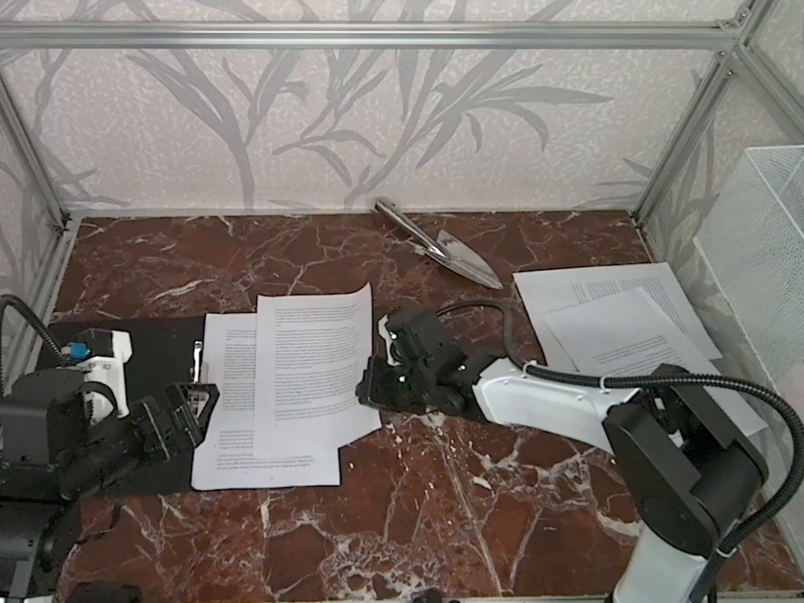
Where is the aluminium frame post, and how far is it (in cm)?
(42, 179), 117.4 cm
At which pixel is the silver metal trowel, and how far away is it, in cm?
(442, 246), 117.7 cm
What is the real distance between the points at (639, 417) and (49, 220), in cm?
112.0
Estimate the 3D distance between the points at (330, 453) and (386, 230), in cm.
47.9
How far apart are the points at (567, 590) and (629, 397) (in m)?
0.42
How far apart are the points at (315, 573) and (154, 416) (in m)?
0.38
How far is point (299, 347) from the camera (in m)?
1.04
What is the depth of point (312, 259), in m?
1.17
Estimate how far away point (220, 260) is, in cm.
116.8
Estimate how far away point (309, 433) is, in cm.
93.8
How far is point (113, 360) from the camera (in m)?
0.62
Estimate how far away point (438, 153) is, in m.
1.18
